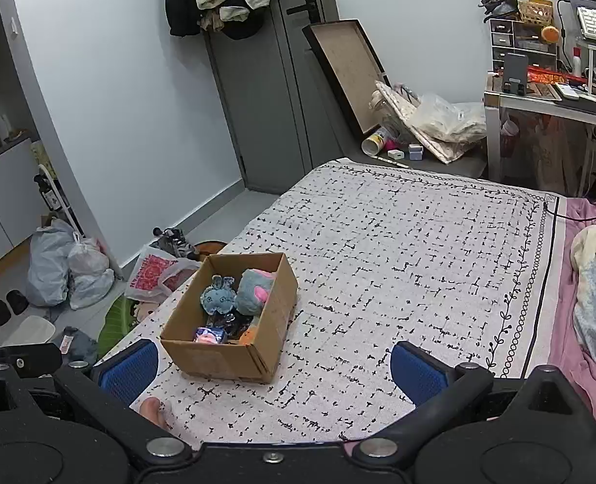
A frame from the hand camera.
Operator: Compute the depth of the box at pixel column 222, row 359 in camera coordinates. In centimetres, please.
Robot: 48.2
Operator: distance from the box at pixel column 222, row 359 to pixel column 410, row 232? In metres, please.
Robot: 0.457
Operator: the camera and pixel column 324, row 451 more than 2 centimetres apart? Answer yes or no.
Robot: yes
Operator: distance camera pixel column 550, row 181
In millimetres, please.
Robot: 979
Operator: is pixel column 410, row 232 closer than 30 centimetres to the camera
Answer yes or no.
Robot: no
